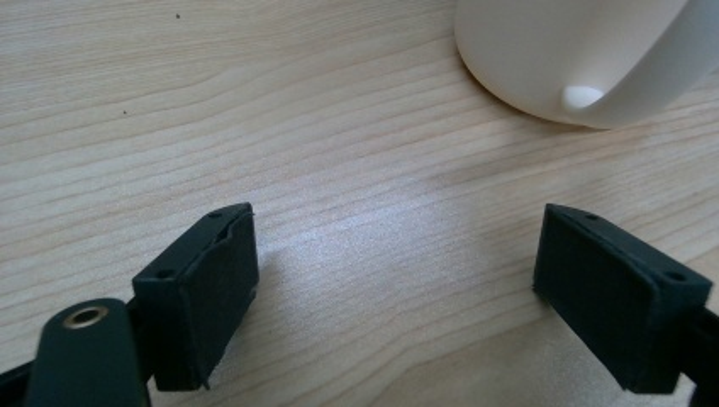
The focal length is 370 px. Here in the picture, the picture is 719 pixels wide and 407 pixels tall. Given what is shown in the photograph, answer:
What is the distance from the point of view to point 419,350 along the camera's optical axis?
0.095 m

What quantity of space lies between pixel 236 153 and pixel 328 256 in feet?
0.160

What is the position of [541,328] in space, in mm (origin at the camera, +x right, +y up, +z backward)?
(49, -33, -98)

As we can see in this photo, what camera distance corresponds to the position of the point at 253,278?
0.298 feet

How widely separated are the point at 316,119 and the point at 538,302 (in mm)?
91

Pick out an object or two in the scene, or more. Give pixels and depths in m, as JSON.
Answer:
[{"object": "mug", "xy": [560, 58], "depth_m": 0.104}]

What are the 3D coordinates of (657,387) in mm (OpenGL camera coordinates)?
(51, -31, -62)

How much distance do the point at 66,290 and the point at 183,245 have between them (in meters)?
0.061

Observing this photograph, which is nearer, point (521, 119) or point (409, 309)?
point (409, 309)

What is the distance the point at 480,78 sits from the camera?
132 millimetres

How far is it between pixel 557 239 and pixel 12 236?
15.0cm

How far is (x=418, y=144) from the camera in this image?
0.412ft

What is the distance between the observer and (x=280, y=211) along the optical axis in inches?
4.48

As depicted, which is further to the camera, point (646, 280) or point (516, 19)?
point (516, 19)

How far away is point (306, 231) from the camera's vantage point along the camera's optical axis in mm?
110

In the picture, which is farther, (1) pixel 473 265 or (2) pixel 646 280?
(1) pixel 473 265

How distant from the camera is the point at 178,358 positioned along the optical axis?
63 millimetres

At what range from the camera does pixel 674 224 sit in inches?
4.39
